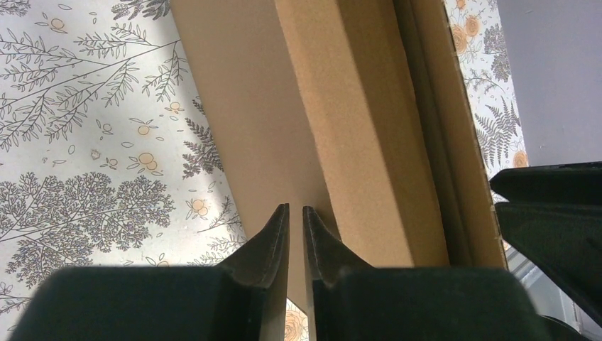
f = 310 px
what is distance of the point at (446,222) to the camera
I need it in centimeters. I'd say 16 cm.
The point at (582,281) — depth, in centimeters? Roughly 13 cm.
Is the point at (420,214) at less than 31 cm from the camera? Yes.
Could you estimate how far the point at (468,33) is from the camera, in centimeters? It's roughly 44 cm from the lens.
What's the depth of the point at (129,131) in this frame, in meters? Maybe 0.25 m.
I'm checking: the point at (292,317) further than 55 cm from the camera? No.
